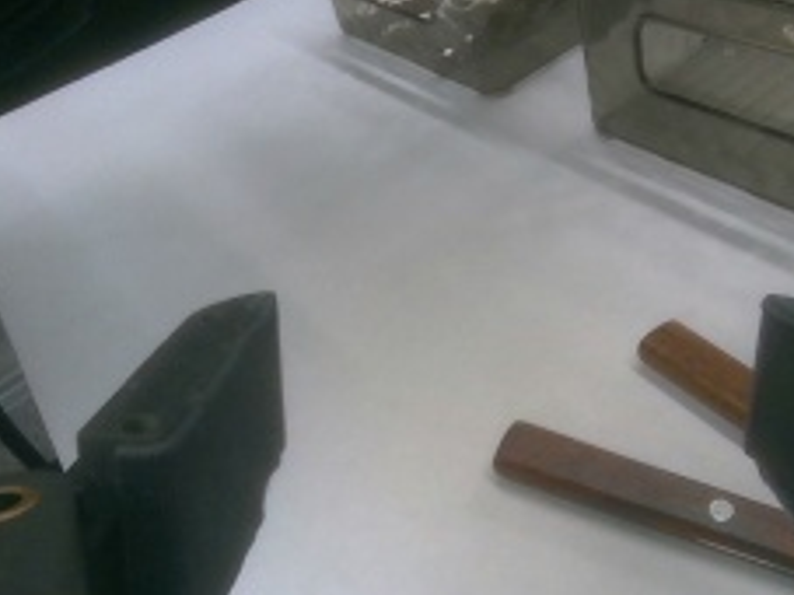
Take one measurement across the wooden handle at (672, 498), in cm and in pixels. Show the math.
Real span: about 1.4 cm
Edge pixels: (661, 531), (679, 479)
Apparent span = sqrt((679 - 661)^2 + (531 - 479)^2) = 55 px
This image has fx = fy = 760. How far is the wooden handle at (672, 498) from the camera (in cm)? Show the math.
Distance = focal length * real span / apparent span = 760 * 1.4 / 55 = 19.3 cm
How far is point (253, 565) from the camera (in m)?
0.215
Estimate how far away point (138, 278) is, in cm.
32.8
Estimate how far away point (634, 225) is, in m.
0.281
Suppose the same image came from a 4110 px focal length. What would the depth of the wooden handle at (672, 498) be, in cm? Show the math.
Distance = focal length * real span / apparent span = 4110 * 1.4 / 55 = 104.6 cm
